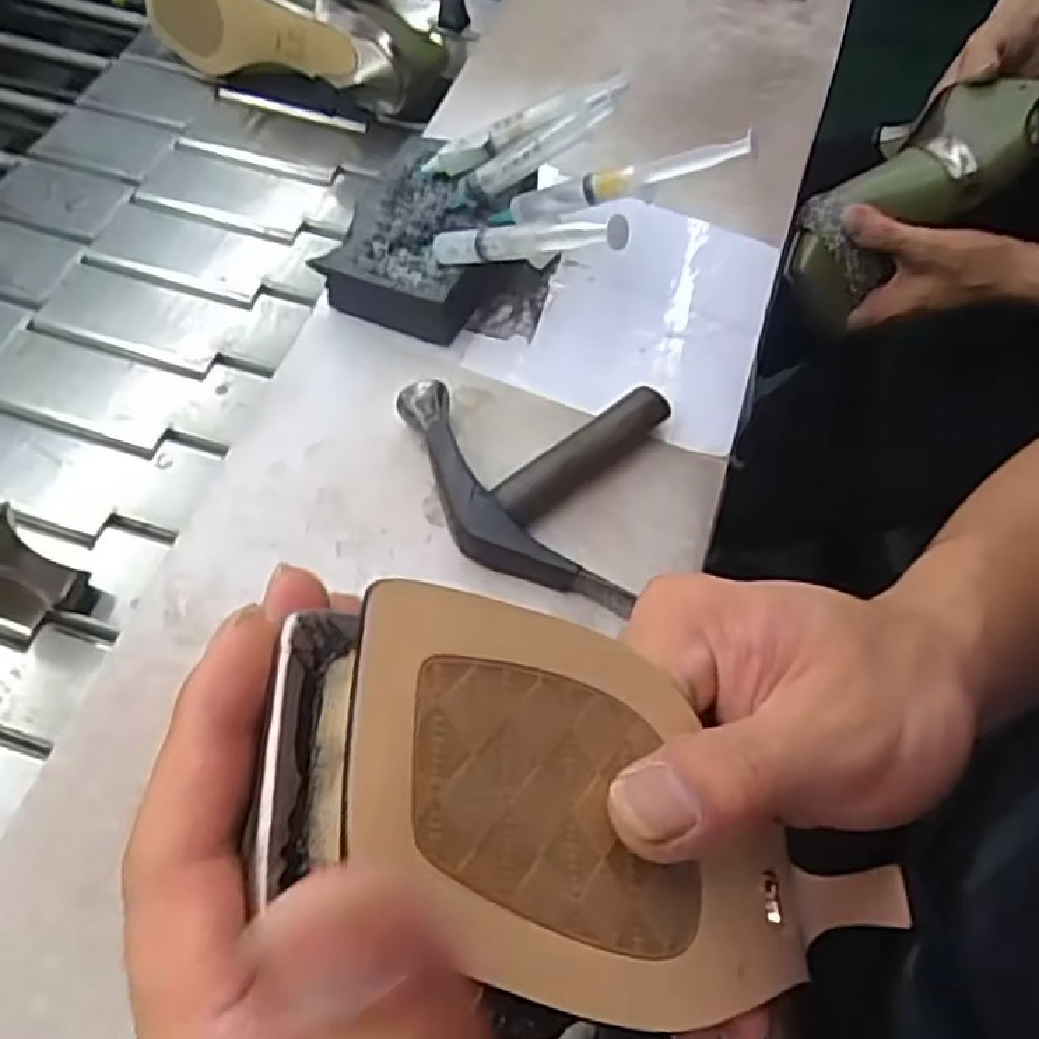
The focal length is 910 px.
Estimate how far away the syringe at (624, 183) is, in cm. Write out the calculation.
Edges: (504, 210), (751, 153)
Actual span ≈ 13.3 cm
Span in pixels = √((751 − 504)² + (210 − 153)²) = 253 px
Distance = focal length × actual span / span in pixels = 910 × 13.3 / 253 = 47.8 cm
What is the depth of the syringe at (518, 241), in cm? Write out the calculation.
Edges: (433, 256), (628, 235)
Actual span ≈ 9.9 cm
Span in pixels = √((628 − 433)² + (256 − 235)²) = 196 px
Distance = focal length × actual span / span in pixels = 910 × 9.9 / 196 = 46.0 cm
